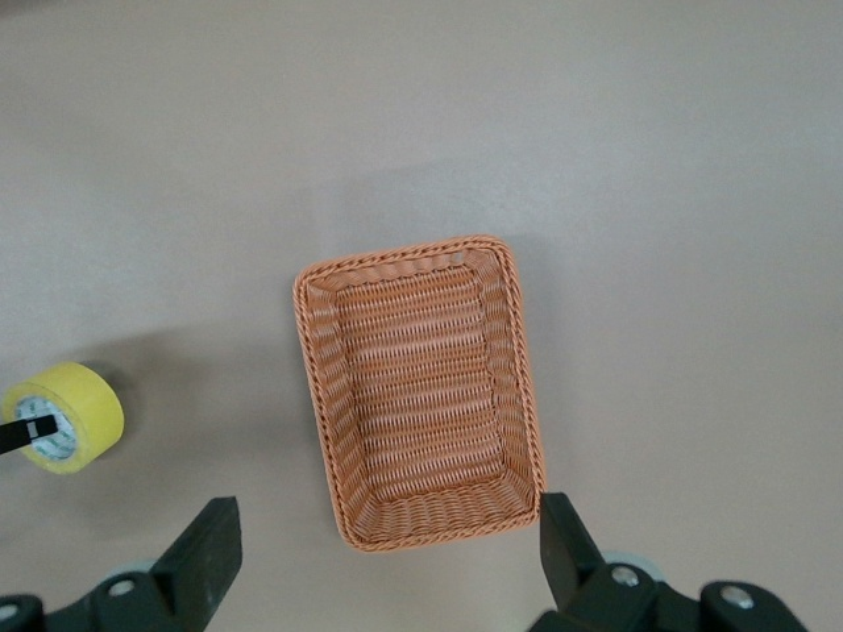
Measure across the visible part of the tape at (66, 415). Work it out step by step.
True span: about 11.1 cm
Opposite edges: (37, 374), (92, 460)
Apparent span = sqrt((92 - 37)^2 + (460 - 374)^2) = 102 px
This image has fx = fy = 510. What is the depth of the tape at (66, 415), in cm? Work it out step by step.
Depth = focal length * true span / apparent span = 510 * 11.1 / 102 = 55.5 cm
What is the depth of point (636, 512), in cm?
64.7
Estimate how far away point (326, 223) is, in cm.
60.5
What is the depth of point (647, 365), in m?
0.626
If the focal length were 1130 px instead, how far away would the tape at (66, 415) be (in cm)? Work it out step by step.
Depth = focal length * true span / apparent span = 1130 * 11.1 / 102 = 123.0 cm
